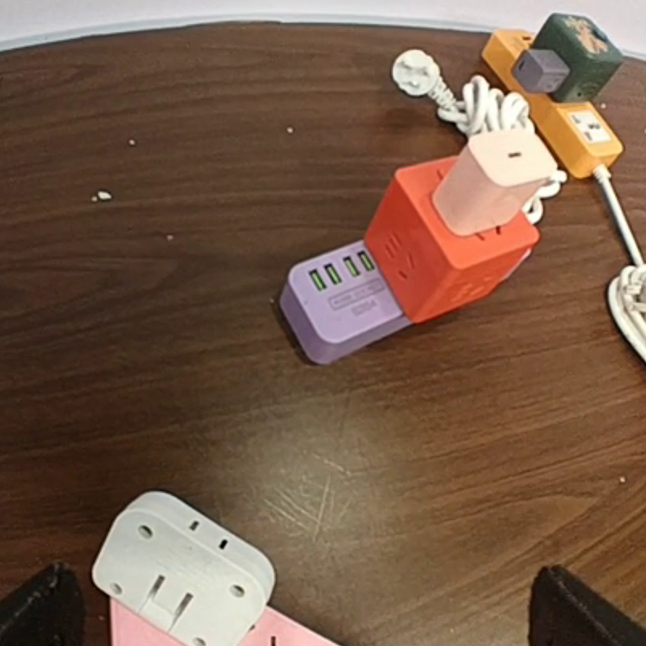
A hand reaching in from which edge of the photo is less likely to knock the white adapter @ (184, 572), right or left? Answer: right
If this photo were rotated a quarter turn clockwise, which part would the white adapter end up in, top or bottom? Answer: top
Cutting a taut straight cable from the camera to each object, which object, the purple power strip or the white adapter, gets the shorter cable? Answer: the white adapter
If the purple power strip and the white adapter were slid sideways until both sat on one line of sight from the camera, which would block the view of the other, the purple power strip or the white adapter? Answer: the white adapter
